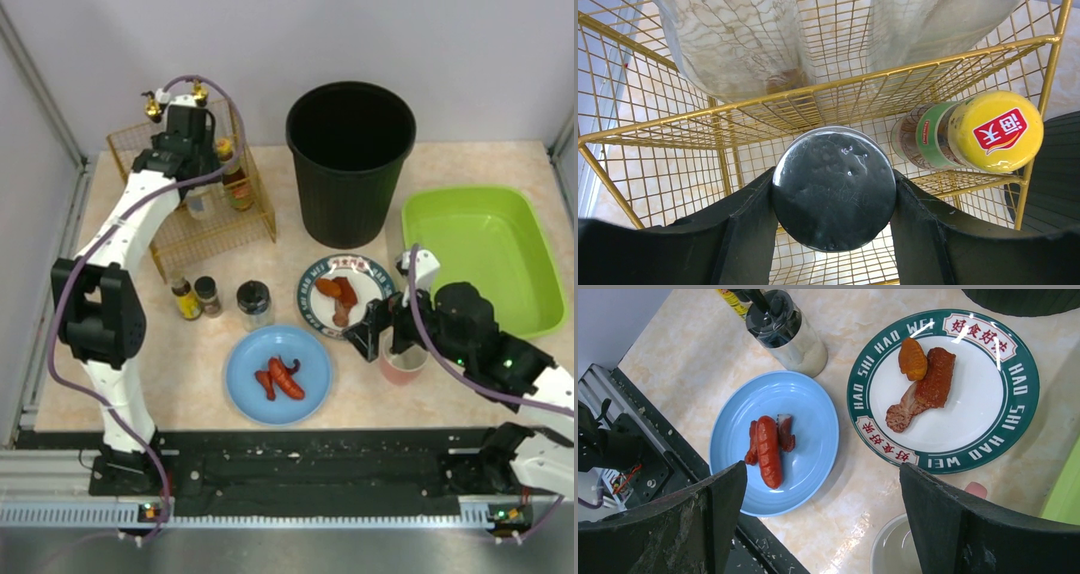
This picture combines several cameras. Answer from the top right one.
distant one of the spot at pixel (981, 227), the dark-lidded jar at (832, 160) ... the dark-lidded jar at (832, 160)
the yellow-capped bottle at (992, 133) depth (from camera) ... 10 cm
Euclidean the yellow-capped bottle at (992, 133)–the dark-lidded jar at (832, 160) ... 6 cm
the spot at pixel (647, 84) distance from the spot at pixel (842, 145) ... 35 cm
